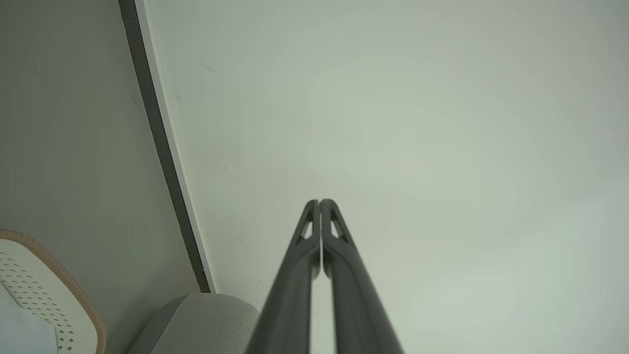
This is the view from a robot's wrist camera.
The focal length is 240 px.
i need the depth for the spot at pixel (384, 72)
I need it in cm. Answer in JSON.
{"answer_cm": 59.0}

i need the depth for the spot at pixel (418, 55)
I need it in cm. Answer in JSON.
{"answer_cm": 56.9}

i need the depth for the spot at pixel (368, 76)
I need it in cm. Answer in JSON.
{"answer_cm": 59.6}

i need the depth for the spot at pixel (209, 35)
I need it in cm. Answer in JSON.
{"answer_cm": 56.8}

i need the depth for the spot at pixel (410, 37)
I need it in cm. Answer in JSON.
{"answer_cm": 55.3}

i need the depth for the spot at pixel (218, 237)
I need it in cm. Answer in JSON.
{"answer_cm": 83.3}

